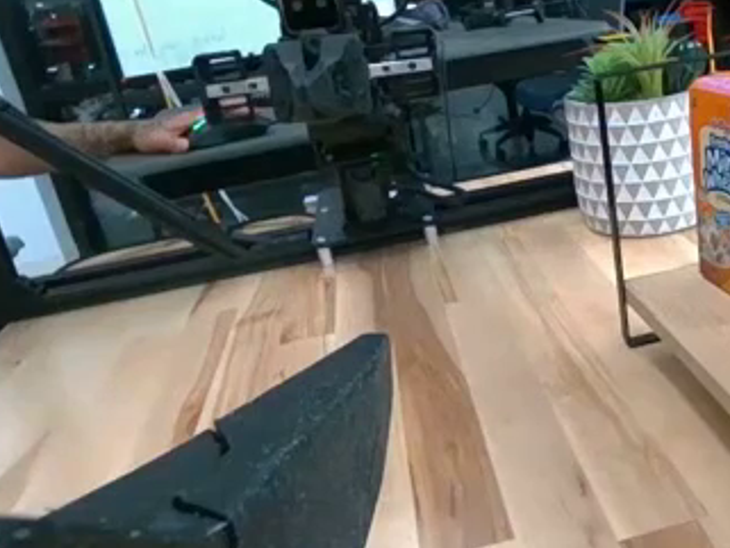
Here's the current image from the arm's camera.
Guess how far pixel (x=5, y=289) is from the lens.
About 31.2 in.
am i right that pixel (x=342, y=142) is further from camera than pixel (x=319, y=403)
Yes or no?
yes
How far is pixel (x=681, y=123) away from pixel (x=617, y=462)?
Straight line: 13.8 in.
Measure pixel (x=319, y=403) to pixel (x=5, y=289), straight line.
~30.9 in
